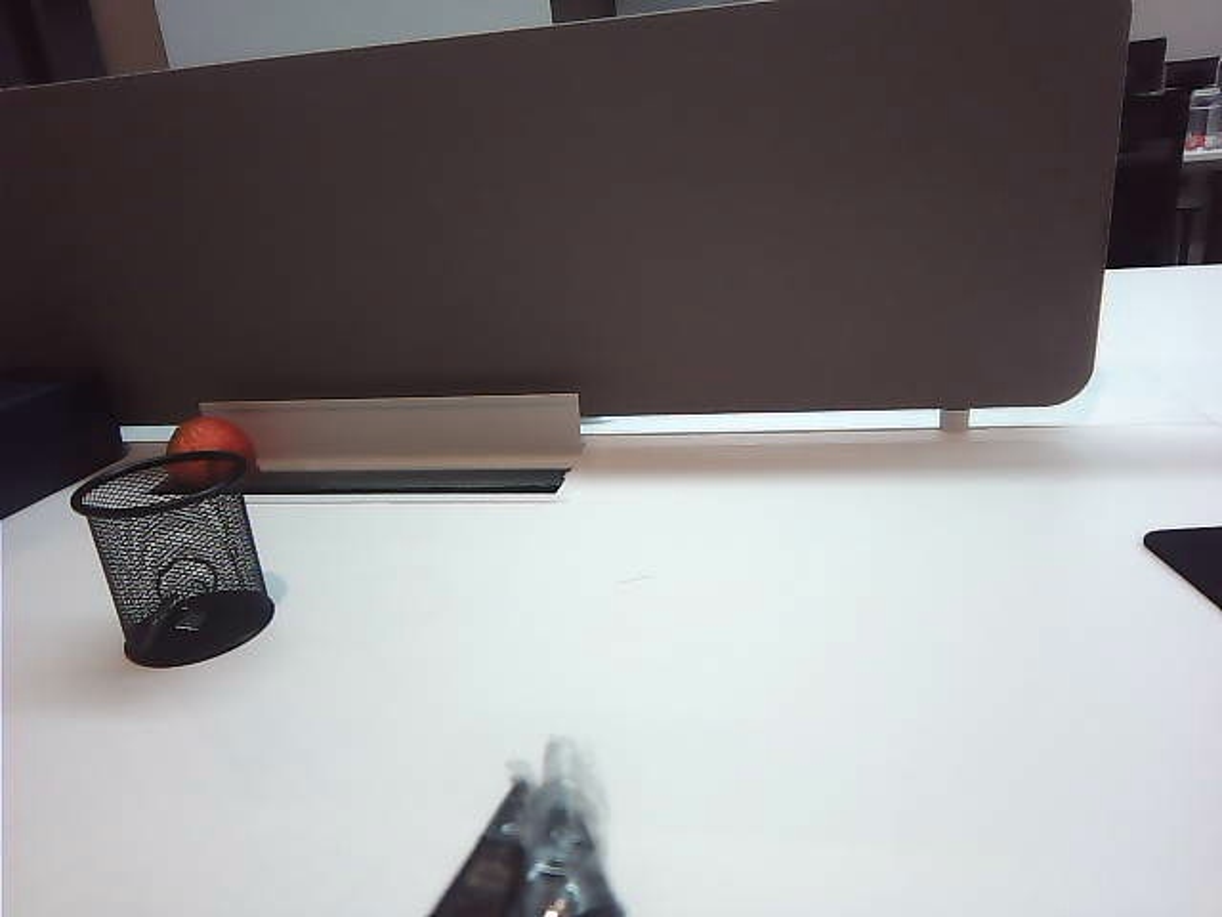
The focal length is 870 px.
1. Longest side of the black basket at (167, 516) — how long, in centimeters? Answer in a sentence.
From one end to the other, the black basket at (167, 516) is roughly 12.4 cm.
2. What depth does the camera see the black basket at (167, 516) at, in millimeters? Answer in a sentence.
In this image, the depth of the black basket at (167, 516) is roughly 469 mm.
